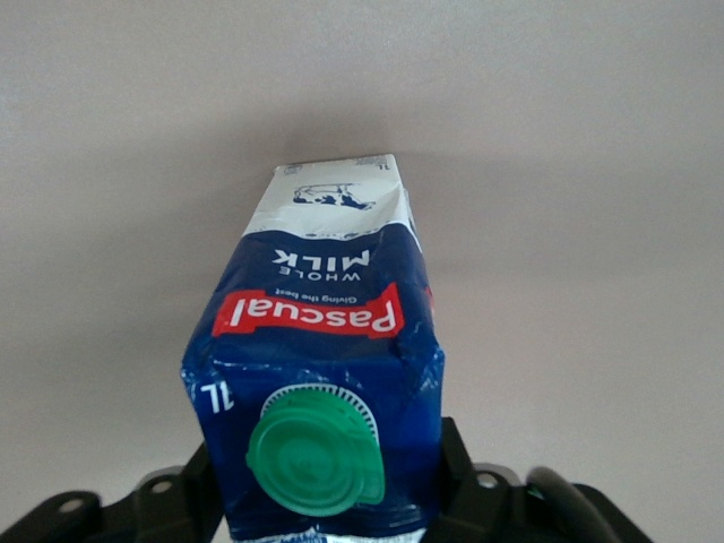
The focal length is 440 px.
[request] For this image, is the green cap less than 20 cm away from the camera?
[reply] yes
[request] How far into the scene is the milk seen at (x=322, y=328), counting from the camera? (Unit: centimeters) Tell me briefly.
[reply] 11.6 cm.
